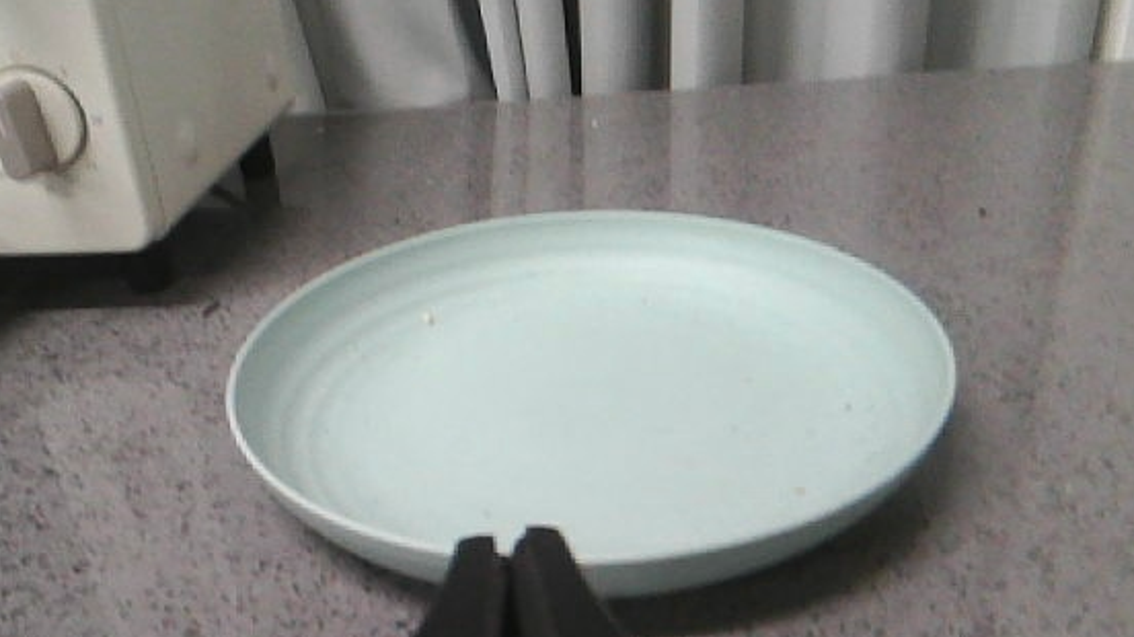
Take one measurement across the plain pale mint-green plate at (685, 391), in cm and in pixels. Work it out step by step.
Real span: about 18.6 cm
Edge pixels: (229, 403), (950, 403)
Span in the image = 950 - 229 = 721 px
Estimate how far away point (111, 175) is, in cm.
36.0
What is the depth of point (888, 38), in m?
0.624
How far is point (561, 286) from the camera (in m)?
0.373
